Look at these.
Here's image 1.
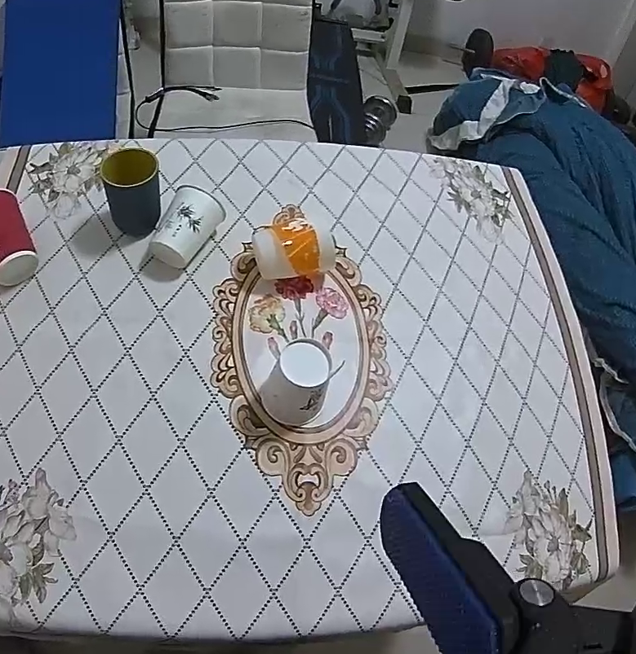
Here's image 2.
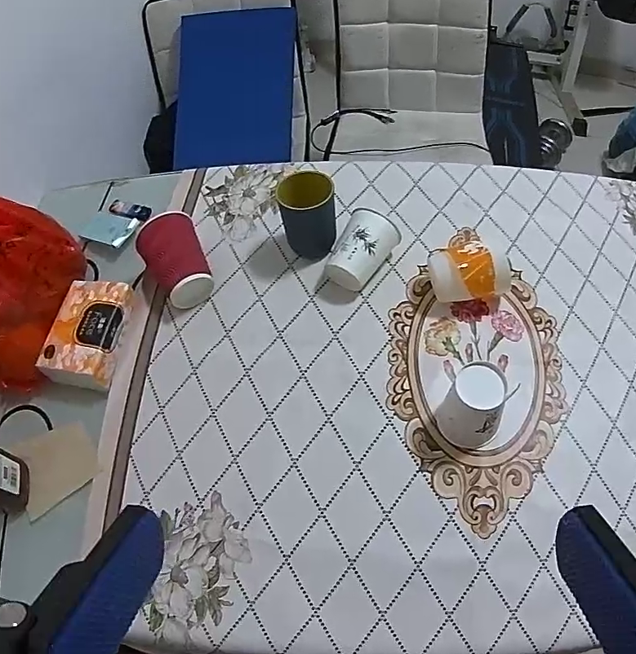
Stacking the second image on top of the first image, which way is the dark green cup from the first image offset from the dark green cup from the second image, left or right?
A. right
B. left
B. left
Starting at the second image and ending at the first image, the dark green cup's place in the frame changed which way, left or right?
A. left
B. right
A. left
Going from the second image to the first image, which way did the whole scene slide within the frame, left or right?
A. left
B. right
A. left
